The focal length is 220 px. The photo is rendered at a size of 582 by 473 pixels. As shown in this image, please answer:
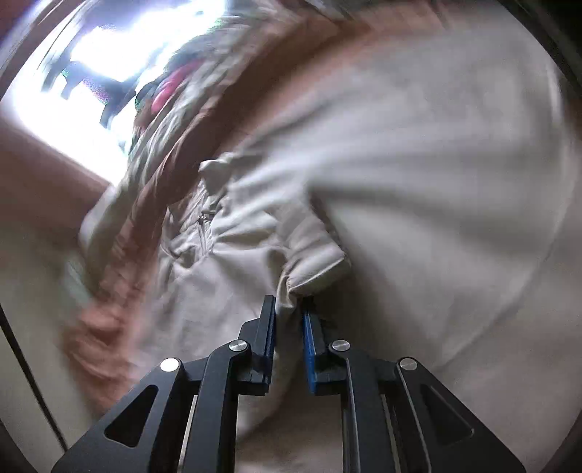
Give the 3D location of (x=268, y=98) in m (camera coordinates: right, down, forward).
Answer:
(-0.039, -0.289, 0.377)

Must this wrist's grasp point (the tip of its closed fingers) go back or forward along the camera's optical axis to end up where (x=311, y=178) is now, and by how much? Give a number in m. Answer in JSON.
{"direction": "forward", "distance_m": 0.057}

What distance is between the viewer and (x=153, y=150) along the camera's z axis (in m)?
0.68

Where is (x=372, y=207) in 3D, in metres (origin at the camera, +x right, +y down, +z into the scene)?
(0.054, -0.026, 0.142)

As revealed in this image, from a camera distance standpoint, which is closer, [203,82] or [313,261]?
[313,261]

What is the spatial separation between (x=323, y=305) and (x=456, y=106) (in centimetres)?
17.4

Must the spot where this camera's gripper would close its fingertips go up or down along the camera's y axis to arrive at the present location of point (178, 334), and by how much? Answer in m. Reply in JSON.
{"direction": "down", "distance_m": 0.067}

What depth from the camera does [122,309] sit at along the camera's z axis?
53.3 cm

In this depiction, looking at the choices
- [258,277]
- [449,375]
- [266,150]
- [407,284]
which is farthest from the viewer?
[266,150]

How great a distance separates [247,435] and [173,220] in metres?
0.35

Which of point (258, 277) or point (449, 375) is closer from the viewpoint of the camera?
point (449, 375)

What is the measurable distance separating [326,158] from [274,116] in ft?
0.58

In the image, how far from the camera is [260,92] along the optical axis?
41.7 centimetres

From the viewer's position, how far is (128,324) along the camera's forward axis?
440 millimetres

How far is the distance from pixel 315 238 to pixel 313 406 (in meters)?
0.10

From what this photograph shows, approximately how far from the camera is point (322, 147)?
20.4 centimetres

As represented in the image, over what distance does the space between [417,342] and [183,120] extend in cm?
80.0

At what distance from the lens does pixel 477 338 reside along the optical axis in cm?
7.1

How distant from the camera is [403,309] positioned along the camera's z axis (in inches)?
4.13

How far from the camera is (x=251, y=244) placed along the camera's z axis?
19.9 cm

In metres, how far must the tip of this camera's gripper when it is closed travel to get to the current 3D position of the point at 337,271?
0.04

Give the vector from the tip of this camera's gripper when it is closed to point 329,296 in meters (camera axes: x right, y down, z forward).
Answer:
(0.023, -0.007, 0.006)

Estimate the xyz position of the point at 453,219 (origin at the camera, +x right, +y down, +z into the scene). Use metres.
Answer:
(0.088, -0.015, 0.100)

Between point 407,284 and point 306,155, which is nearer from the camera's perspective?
point 407,284

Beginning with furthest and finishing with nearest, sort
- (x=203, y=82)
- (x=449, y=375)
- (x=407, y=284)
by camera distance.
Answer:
(x=203, y=82), (x=407, y=284), (x=449, y=375)

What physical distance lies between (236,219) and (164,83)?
147.3cm

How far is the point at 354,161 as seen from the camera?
0.17m
